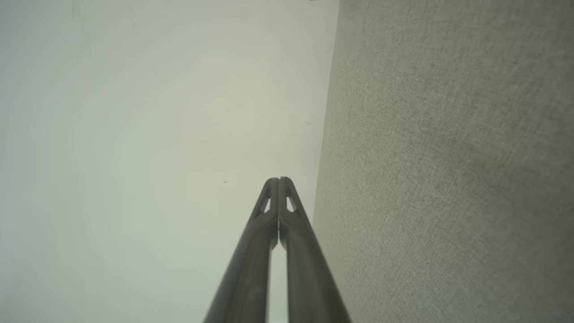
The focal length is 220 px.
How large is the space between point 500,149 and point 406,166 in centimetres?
7.0

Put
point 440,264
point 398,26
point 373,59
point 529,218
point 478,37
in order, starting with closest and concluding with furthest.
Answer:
point 529,218 < point 478,37 < point 440,264 < point 398,26 < point 373,59

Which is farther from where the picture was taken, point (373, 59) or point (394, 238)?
point (373, 59)

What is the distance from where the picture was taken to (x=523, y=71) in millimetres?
99

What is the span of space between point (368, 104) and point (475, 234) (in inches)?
6.54

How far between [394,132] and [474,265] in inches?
4.58

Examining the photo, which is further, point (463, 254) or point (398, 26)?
point (398, 26)

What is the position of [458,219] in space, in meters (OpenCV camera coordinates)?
(0.107, 0.026, 0.134)

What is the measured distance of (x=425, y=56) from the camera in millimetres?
159

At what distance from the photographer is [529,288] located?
3.85 inches

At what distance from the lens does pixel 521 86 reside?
0.331 ft

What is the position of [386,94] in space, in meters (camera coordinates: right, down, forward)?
(0.095, -0.079, 0.209)

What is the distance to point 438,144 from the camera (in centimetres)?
14.9

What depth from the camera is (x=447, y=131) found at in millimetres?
142

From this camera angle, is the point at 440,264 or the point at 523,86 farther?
the point at 440,264

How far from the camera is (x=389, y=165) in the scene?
0.202 m

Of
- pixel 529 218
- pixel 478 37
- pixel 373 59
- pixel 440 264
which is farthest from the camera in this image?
pixel 373 59

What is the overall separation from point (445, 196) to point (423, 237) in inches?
1.43

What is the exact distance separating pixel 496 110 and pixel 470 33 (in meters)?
0.051

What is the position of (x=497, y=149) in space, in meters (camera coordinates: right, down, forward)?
(0.111, -0.015, 0.113)

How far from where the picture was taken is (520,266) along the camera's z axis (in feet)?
0.334

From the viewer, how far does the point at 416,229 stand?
168mm

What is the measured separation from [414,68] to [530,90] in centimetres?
8.8
